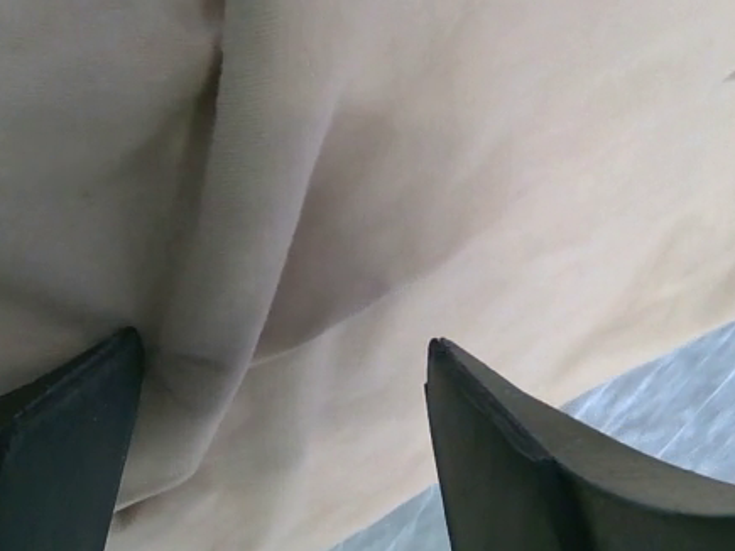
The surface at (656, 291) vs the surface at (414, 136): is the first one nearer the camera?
no
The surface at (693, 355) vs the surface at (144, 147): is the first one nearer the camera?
no
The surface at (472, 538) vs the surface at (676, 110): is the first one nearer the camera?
yes
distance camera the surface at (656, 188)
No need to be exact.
Looks like 235 mm.
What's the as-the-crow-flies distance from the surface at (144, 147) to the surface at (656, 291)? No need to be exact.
212 mm
